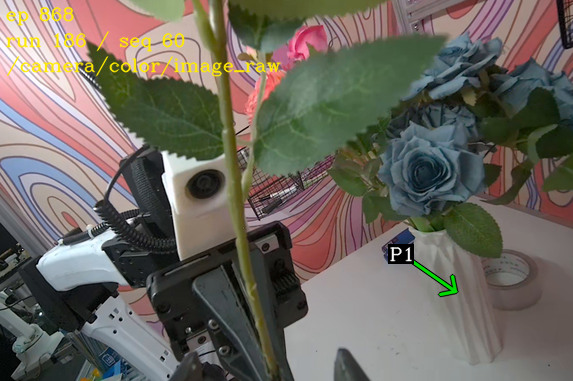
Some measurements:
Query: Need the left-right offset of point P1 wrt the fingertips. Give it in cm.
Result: right: 26.0 centimeters
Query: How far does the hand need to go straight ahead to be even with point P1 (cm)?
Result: about 24.8 centimeters
